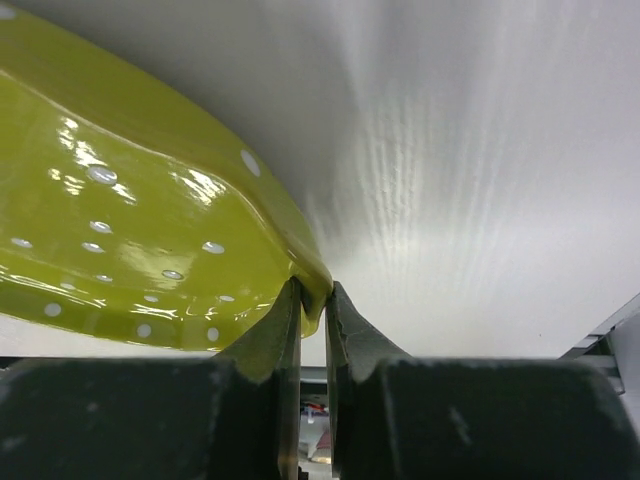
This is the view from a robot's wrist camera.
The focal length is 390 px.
lens-to-point at (281,213) distance	10.6 centimetres
the point at (465,34) range from camera	8.6 centimetres
depth at the point at (299,182)	13.2 centimetres
camera-to-point at (609,188) distance	12.4 centimetres
viewer distance to the point at (505,70)	9.2 centimetres
the point at (96,55) vs the point at (449,320) nearer	The point at (96,55)
